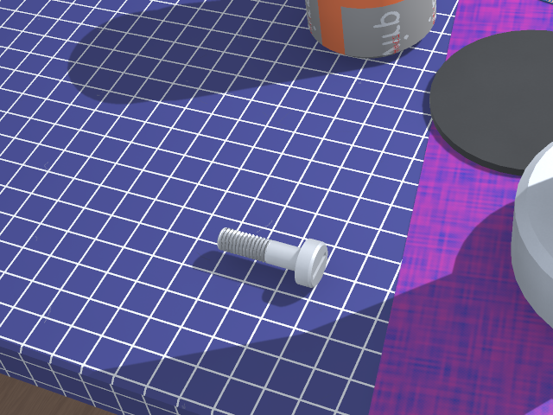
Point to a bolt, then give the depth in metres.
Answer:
(279,254), 0.403 metres

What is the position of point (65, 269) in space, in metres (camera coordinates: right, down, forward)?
(-0.090, 0.026, 0.429)

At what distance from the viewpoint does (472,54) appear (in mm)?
482

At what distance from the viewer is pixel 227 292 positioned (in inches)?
16.15

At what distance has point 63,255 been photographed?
17.10 inches

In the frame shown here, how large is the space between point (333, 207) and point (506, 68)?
4.43 inches

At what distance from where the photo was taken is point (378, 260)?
41.2 centimetres

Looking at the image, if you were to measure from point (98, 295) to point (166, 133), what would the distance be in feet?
0.31

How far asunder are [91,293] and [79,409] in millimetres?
797

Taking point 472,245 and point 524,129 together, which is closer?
point 472,245

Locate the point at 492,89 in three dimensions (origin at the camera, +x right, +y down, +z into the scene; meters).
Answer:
(0.099, -0.054, 0.464)

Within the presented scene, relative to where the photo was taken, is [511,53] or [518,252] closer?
[518,252]

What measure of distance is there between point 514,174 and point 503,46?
0.08 metres

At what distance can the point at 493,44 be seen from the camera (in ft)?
1.59

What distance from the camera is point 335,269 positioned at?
0.41 m

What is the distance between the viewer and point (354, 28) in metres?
0.48

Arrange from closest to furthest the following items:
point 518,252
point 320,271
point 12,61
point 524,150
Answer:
point 518,252 → point 320,271 → point 524,150 → point 12,61

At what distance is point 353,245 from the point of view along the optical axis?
0.42m
